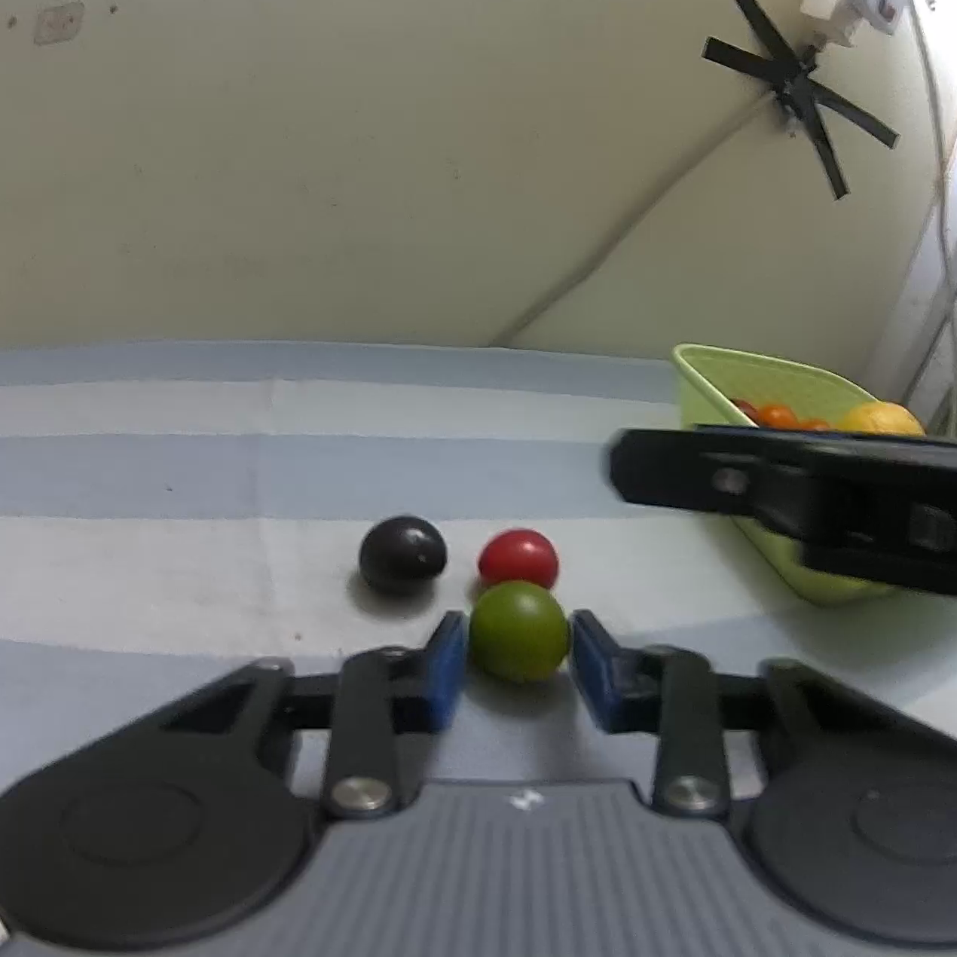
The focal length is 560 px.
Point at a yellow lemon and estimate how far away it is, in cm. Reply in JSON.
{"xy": [870, 417], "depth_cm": 26.8}
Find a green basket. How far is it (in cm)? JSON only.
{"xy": [833, 400], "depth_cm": 34.7}
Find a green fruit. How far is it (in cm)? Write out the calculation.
Pixel: (518, 625)
Edge pixels: (519, 581), (519, 682)
Span in pixels = 682 − 581 = 101 px
True span ≈ 2.8 cm
Depth = focal length × true span ÷ span in pixels = 560 × 2.8 ÷ 101 = 15.5 cm
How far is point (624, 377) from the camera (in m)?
0.39
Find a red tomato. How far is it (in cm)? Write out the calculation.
Pixel: (518, 554)
Edge pixels: (480, 554), (559, 560)
Span in pixels = √((559 − 480)² + (560 − 554)²) = 79 px
True span ≈ 2.6 cm
Depth = focal length × true span ÷ span in pixels = 560 × 2.6 ÷ 79 = 18.4 cm
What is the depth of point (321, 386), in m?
0.28
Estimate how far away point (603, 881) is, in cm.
4.6
